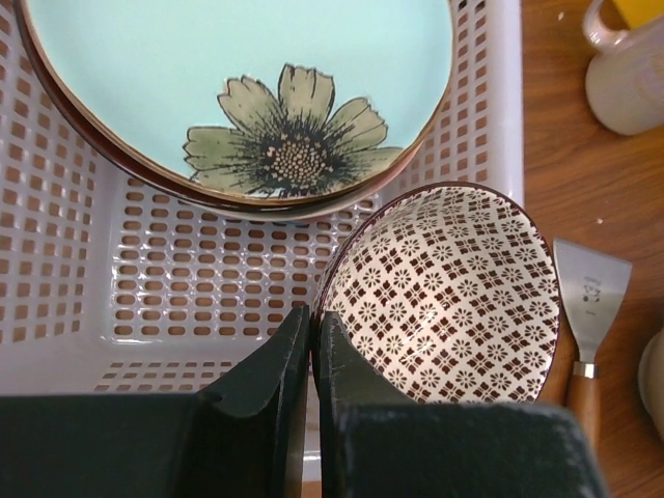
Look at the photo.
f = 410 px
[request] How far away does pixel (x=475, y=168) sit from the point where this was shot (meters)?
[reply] I'd estimate 0.232 meters.
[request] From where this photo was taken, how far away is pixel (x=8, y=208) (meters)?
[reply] Estimated at 0.178 meters.
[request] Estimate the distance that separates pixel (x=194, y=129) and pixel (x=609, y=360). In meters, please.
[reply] Estimated: 0.383 meters.
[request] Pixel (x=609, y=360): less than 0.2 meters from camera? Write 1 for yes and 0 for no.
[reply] 0
